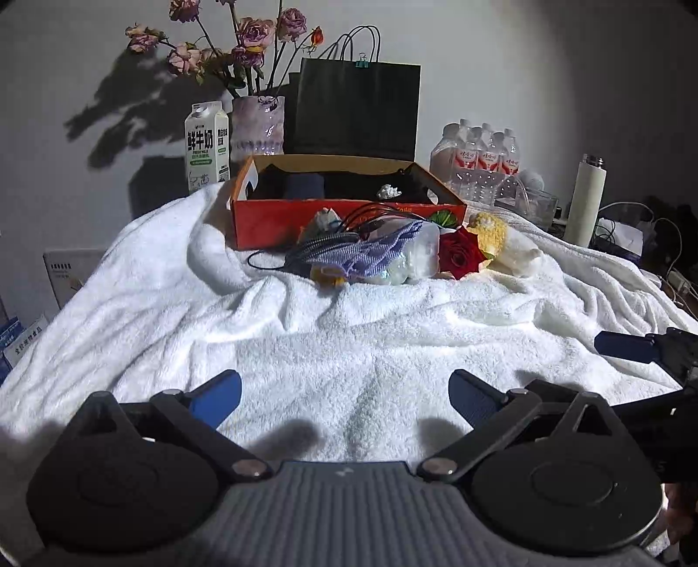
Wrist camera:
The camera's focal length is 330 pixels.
<question>How far away does the black paper bag at [358, 109] sit from the point where this was shot (inches)? Number only.</question>
<answer>23.4</answer>
<question>For this photo, is the milk carton at [207, 146] or the orange box at [279, 218] closer to the camera?</question>
<answer>orange box</answer>
<question>How far apart are the orange box at [279, 218] and the white flask at [587, 201] in real space, point to point (inches)? Number only.</question>
<answer>23.3</answer>
<question>Which sits in front relative to the camera, the white towel at [349, 349] or the white flask at [587, 201]?</question>
<answer>white towel</answer>
<question>Now determine: the white crumpled wad at [388, 191] or the purple woven cloth at [371, 253], which is farther from the camera?</question>
<answer>white crumpled wad</answer>
<question>Work out how much farther pixel [392, 210] lies from the camera than pixel [172, 503] does. Measure in inches. Number only.</question>
<answer>13.9</answer>
<question>How far from the camera would you say pixel [375, 205] is (inches)? Number only.</question>
<answer>16.2</answer>
